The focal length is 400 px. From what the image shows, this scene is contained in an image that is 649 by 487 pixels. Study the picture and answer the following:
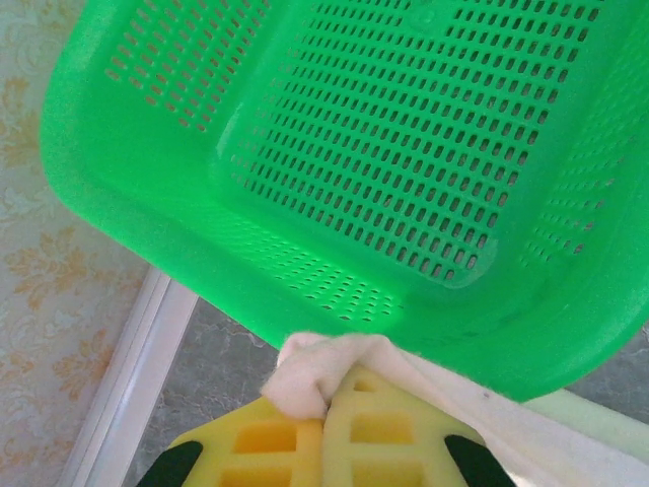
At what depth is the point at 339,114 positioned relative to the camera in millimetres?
242

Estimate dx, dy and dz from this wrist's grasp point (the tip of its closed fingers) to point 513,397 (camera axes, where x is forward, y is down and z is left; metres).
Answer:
(0.004, 0.003, -0.047)

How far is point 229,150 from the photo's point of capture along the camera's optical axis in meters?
0.266

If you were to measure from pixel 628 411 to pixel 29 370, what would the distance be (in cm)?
34.8

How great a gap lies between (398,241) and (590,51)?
0.436 feet

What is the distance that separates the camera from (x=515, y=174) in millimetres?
199

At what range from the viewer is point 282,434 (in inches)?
2.78

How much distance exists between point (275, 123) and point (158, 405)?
0.639 ft

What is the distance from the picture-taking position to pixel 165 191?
0.715 feet

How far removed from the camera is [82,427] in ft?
1.028

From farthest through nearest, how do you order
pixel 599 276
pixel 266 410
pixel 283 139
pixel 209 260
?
pixel 283 139
pixel 209 260
pixel 599 276
pixel 266 410

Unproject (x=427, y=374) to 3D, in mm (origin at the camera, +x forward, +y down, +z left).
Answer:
(87, 29, -24)

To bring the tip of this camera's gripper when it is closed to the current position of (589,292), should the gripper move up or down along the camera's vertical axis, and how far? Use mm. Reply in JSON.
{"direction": "up", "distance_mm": 23}

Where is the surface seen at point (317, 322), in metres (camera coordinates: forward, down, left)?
(0.125, 0.024, 0.001)

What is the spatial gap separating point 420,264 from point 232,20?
0.191m

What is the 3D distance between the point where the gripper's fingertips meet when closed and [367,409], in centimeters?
2.3

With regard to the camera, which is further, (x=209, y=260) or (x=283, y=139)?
(x=283, y=139)

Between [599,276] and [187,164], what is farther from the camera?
[187,164]

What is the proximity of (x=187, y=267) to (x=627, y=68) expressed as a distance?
0.648ft

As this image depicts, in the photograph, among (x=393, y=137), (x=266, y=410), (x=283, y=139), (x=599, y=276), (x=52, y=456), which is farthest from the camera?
(x=52, y=456)

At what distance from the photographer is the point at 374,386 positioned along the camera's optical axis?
0.269ft

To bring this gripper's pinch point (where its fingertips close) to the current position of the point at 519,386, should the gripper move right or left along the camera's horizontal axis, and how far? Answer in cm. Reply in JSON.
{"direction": "right", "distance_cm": 4.8}

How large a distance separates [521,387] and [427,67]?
188mm

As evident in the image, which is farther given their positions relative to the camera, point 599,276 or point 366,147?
point 366,147

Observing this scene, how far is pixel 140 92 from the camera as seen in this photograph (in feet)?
0.728

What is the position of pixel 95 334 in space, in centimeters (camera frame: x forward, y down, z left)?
(31.1, 7.0, 17.6)

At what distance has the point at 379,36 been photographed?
0.804ft
